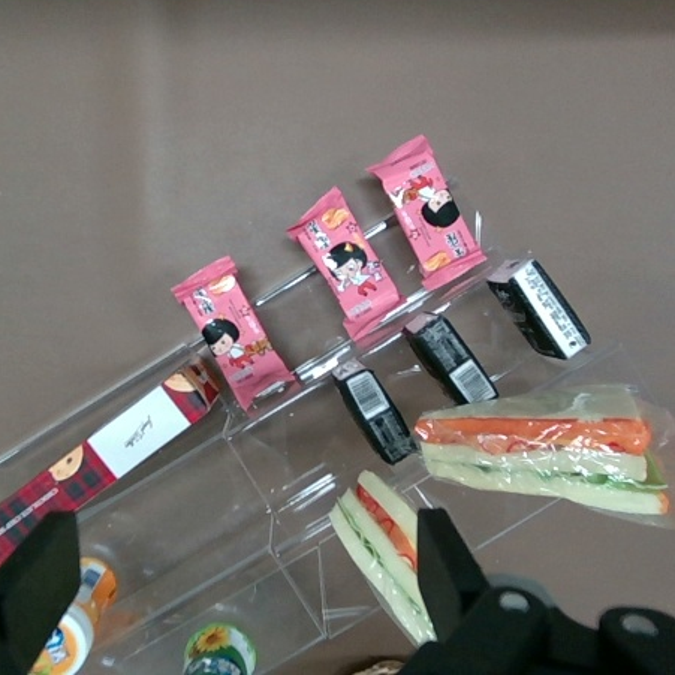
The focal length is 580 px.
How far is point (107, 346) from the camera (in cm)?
56.3
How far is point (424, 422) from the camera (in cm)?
39.7
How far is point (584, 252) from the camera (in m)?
0.55
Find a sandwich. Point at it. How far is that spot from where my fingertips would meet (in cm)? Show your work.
Where the fingertips would meet: at (253, 514), depth ≈ 15.5 cm
Sandwich: at (573, 443), depth ≈ 32.7 cm
Forward = object depth - fingertip depth = 32.7 - 15.5 = 17.2 cm
Right of the fingertips ≈ 17.2 cm
Down from the fingertips ≈ 1.9 cm
Distance = sqrt(forward^2 + right^2 + down^2) = sqrt(17.2^2 + 17.2^2 + 1.9^2) = 24.4 cm
